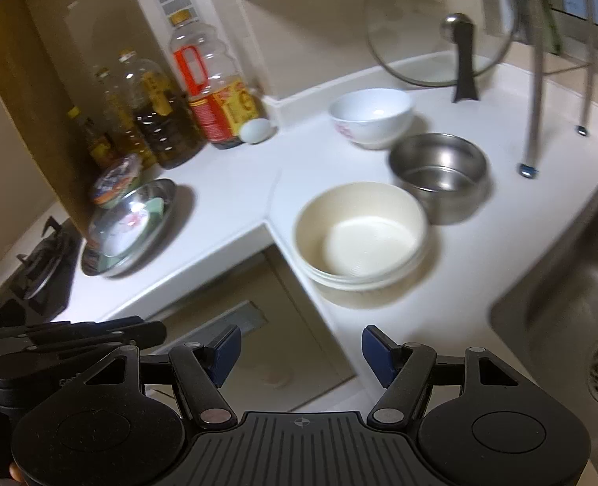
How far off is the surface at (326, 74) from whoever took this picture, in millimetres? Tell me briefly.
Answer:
Maybe 493 mm.
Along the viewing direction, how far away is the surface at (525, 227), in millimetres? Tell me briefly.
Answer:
The camera is 248 mm from the surface at (525, 227).
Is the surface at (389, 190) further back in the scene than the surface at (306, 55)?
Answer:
nope
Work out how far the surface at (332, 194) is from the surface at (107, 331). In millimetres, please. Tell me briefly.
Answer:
Looks like 232 mm.
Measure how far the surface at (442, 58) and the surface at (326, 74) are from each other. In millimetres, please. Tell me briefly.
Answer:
That's roughly 306 mm.
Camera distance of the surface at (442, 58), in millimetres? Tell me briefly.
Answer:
534 mm.
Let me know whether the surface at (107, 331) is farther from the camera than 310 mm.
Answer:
nope
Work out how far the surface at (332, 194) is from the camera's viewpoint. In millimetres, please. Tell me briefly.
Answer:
Somewhere near 286 mm.
